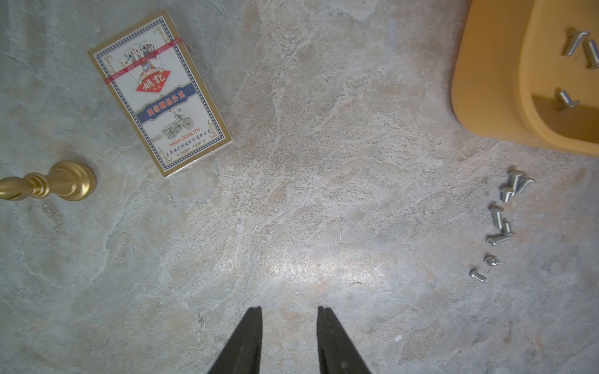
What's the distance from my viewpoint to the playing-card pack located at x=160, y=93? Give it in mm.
143 mm.
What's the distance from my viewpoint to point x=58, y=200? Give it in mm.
166 mm.
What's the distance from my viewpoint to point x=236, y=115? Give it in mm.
167 mm.
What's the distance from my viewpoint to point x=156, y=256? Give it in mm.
182 mm.
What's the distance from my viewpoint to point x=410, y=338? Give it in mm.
225 mm.
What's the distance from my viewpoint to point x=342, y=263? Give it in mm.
200 mm.
